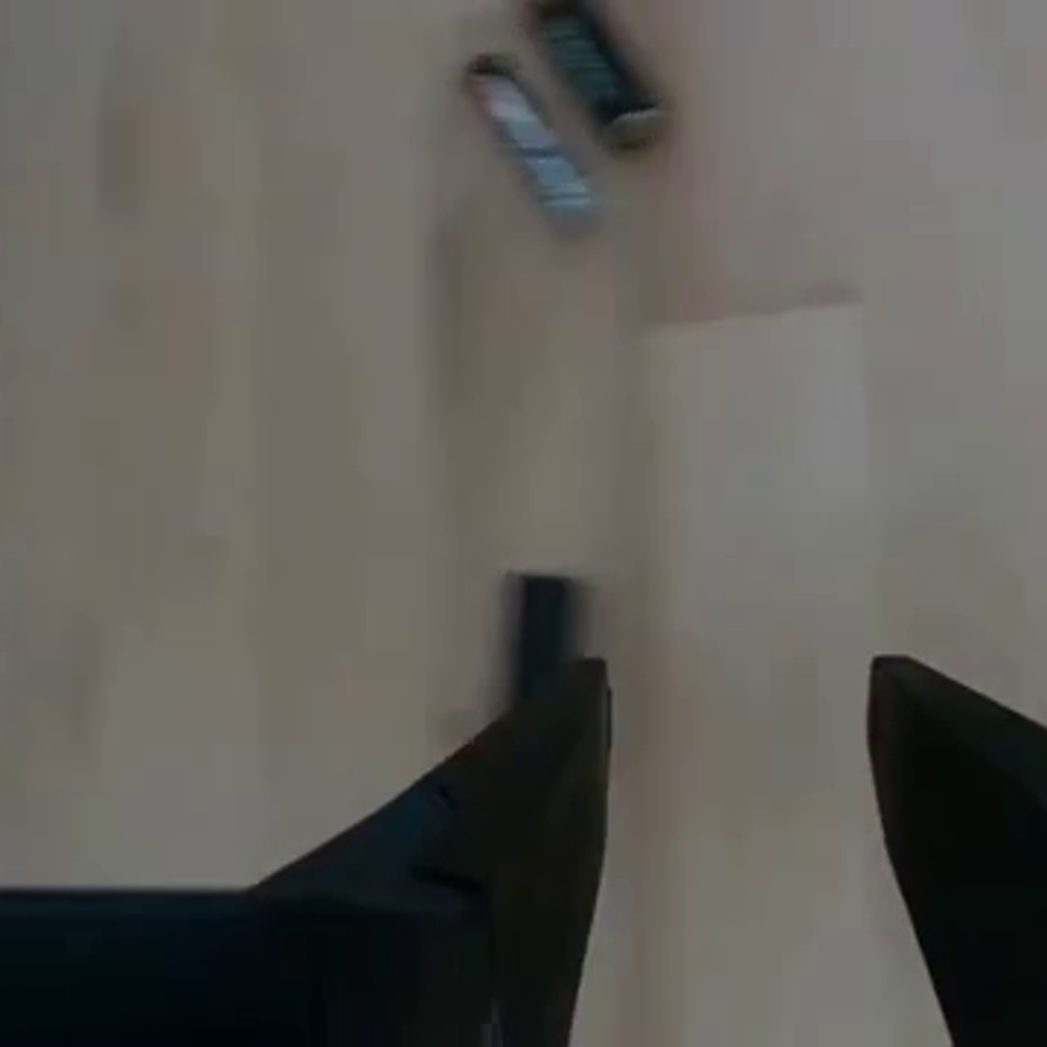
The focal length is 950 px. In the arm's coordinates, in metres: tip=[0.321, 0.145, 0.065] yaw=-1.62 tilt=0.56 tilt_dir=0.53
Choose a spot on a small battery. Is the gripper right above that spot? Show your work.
Small battery: at (492, 77)
Going straight down, the gripper lands at: (822, 665)
Error right in the picture ≈ -0.066 m
Error up in the picture ≈ 0.125 m
Picture right, in the arm's axes = (cos(yaw), sin(yaw)) = (cos(-1.62), sin(-1.62)) = (-0.049, -0.999)
Picture up, in the arm's axes = (-sin(yaw), cos(yaw)) = (0.999, -0.049)
Move = error right * picture right + error up * picture up = -0.066 * (-0.049, -0.999) + 0.125 * (0.999, -0.049) = (0.128, 0.060) m
Goal = tip + move = (0.321, 0.145) + (0.128, 0.060) = (0.449, 0.205) m
Length of the move = sqrt(0.128^2 + 0.060^2) = 0.141 m
Lined up (within 0.02 m)? 0.141 >= 0.02, so no
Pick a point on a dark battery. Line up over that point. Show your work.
Dark battery: at (594, 68)
Going straight down, the gripper lands at: (822, 665)
Error right in the picture ≈ -0.041 m
Error up in the picture ≈ 0.120 m
Picture right, in the arm's axes = (cos(yaw), sin(yaw)) = (cos(-1.62), sin(-1.62)) = (-0.049, -0.999)
Picture up, in the arm's axes = (-sin(yaw), cos(yaw)) = (0.999, -0.049)
Move = error right * picture right + error up * picture up = -0.041 * (-0.049, -0.999) + 0.120 * (0.999, -0.049) = (0.122, 0.035) m
Goal = tip + move = (0.321, 0.145) + (0.122, 0.035) = (0.443, 0.180) m
Length of the move = sqrt(0.122^2 + 0.035^2) = 0.127 m
Lined up already (within 0.02 m)? 0.127 >= 0.02, so no
